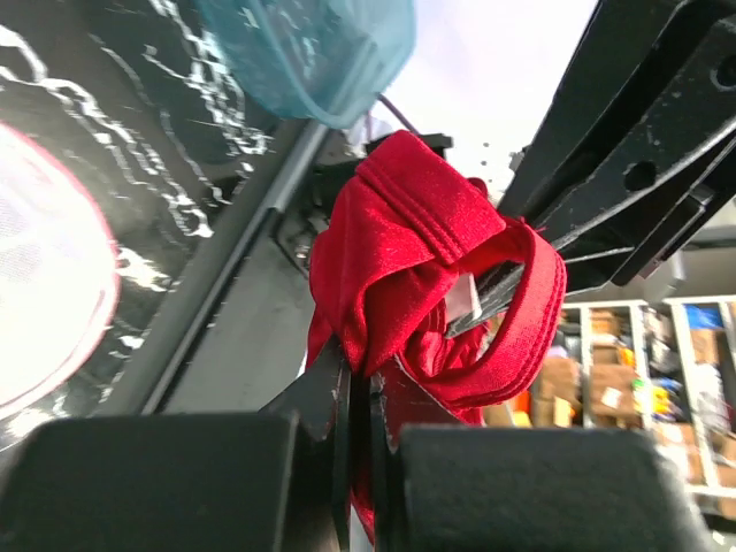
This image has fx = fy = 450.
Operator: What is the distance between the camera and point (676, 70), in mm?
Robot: 123
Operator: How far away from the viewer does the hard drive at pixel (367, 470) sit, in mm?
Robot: no hard drive visible
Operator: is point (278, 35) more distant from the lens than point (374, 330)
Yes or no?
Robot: yes
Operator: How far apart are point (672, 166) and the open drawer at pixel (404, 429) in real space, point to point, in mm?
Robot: not in this picture
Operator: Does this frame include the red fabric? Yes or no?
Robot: yes
